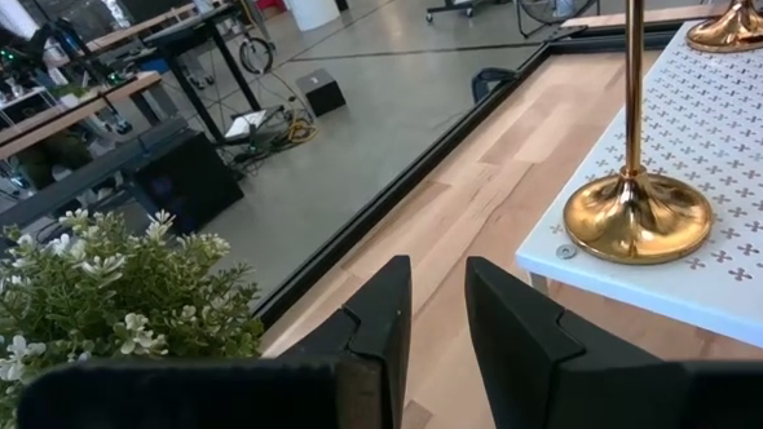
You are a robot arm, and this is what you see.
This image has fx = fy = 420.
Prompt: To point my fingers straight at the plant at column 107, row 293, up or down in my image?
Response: down

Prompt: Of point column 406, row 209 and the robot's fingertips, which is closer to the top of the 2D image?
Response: point column 406, row 209

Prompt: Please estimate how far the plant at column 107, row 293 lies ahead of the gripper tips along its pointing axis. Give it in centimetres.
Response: 11

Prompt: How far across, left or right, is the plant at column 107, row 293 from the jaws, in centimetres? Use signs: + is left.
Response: 18

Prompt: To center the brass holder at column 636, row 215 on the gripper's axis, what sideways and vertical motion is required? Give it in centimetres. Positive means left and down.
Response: [-10, 2]

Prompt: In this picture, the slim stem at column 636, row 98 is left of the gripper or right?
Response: right

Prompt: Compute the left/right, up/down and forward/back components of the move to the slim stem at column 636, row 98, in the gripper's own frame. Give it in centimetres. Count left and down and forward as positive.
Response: [-9, -4, 9]

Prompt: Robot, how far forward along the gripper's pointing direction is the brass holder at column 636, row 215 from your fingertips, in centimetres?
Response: 9

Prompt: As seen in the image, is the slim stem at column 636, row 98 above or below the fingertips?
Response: above

